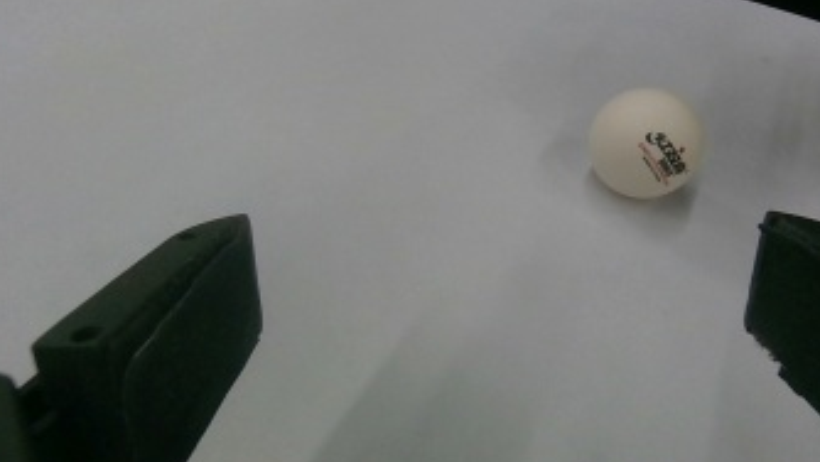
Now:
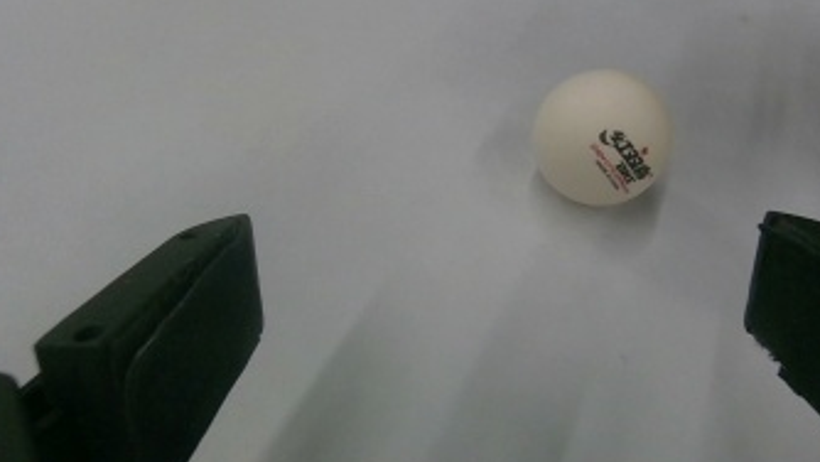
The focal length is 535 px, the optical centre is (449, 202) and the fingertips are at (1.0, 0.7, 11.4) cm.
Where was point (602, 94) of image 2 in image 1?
[647, 105]
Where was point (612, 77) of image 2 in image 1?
[655, 93]
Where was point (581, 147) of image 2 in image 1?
[631, 146]
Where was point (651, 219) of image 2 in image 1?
[686, 212]
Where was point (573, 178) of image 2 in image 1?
[621, 173]
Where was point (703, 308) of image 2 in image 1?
[725, 294]
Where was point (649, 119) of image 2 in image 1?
[685, 127]
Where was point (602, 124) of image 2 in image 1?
[648, 127]
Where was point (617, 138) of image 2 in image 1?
[660, 139]
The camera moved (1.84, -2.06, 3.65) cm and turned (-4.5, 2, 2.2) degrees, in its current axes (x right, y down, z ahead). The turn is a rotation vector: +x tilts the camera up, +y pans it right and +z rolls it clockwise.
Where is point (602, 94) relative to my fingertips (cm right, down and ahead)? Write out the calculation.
Same point in image 1: (647, 105)
Lens distortion: small
Without the rotation = (647, 105) rotated by (4.5, -2, -2.2) degrees = (625, 55)
Parallax in y = 55 − 94 = -39 px
Pixels from centre = 55 − 202 = -147 px
Depth = (focal length × move down − pixels from centre × move ahead) / parallax = (535 × (-2.06) − (-147) × 3.65) / (-39) = (-1102.1 − (-536.55)) / (-39) = -565.55 / (-39) = 14.5 cm
Right of the camera = (x − centre x) × depth / focal length = (602 − 449) × 14.5 / 535 = 4.1 cm
Down from the camera = (y − centre y) × depth / focal length = (94 − 202) × 14.5 / 535 = -2.9 cm
Offset = (right, down, depth) − fingertips = (4.1, -2.9, 14.5) − (1.0, 0.7, 11.4) = (3.1, -3.6, 3.1) cm
Between the fingers? no
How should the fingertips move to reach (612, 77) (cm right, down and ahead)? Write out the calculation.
Same point in image 1: (655, 93)
Lens distortion: small
Without the rotation = (655, 93) rotated by (4.5, -2, -2.2) degrees = (633, 43)
Parallax in y = 43 − 77 = -34 px
Pixels from centre = 43 − 202 = -159 px
Depth = (focal length × move down − pixels from centre × move ahead) / parallax = (535 × (-2.06) − (-159) × 3.65) / (-34) = (-1102.1 − (-580.35)) / (-34) = -521.75 / (-34) = 15.3 cm
Right of the camera = (x − centre x) × depth / focal length = (612 − 449) × 15.3 / 535 = 4.7 cm
Down from the camera = (y − centre y) × depth / focal length = (77 − 202) × 15.3 / 535 = -3.6 cm
Offset = (right, down, depth) − fingertips = (4.7, -3.6, 15.3) − (1.0, 0.7, 11.4) = (3.7, -4.3, 3.9) cm
Between the fingers? no
